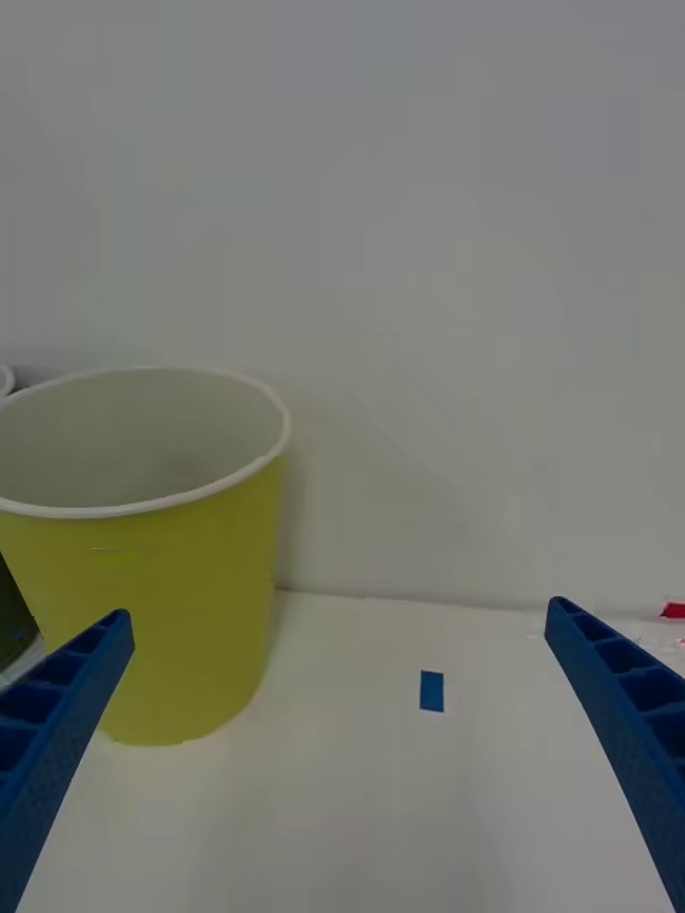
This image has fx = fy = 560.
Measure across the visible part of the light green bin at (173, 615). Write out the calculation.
Physical size ≈ 28.3 cm
Edges: (145, 368), (145, 745)
Size in the image = 745 - 368 = 377 px
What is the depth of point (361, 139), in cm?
36.3
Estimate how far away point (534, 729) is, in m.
0.433
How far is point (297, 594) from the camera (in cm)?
55.6
